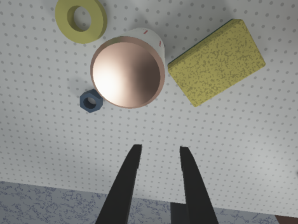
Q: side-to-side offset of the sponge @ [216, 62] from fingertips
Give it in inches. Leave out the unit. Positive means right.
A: 2.8
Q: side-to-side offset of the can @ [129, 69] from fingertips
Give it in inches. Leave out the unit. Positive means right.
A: -1.1
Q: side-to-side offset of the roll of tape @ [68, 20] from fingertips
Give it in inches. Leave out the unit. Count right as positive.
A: -5.0
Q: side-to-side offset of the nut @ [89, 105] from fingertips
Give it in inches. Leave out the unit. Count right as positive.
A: -4.8
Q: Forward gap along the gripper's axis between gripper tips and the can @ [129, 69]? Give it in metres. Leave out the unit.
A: 0.029
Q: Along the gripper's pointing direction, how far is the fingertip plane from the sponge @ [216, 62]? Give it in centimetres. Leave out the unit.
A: 12.0
